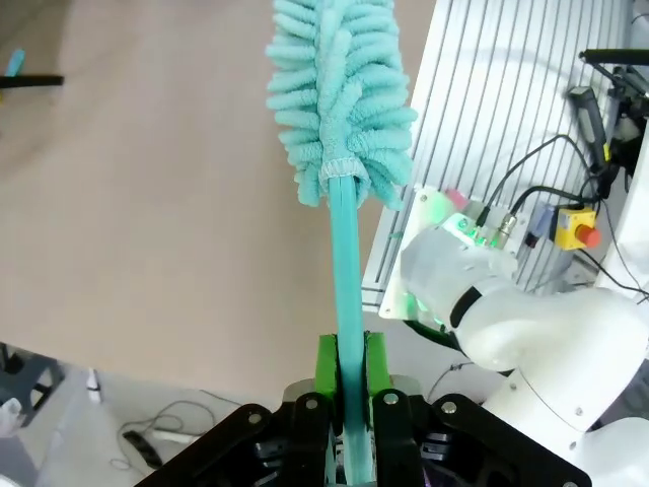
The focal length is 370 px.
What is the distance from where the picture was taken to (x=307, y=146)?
0.437 ft

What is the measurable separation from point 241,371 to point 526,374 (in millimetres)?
368

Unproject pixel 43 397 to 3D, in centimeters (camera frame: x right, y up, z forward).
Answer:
(-141.3, -72.5, 131.4)

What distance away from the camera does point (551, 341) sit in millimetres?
312

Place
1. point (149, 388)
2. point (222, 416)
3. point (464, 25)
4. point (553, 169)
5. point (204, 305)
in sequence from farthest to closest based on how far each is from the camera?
point (222, 416)
point (149, 388)
point (553, 169)
point (464, 25)
point (204, 305)

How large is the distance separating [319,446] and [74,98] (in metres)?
0.425

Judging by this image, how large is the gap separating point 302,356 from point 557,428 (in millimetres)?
338

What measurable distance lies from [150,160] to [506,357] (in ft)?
1.509

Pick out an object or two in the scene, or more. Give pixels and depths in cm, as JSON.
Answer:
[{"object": "duster", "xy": [340, 91], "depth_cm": 12.3}]

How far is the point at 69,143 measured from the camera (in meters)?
0.335

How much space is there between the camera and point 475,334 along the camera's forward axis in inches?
15.98

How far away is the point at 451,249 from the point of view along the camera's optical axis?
527 mm

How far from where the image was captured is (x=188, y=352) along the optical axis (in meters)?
0.465

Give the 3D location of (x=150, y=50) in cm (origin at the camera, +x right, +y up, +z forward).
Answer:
(-18.8, 20.9, 31.5)

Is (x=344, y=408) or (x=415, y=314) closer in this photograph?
(x=344, y=408)

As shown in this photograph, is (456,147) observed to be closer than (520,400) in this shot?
No

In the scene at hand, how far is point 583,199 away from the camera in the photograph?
0.613m

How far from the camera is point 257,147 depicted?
0.377 metres
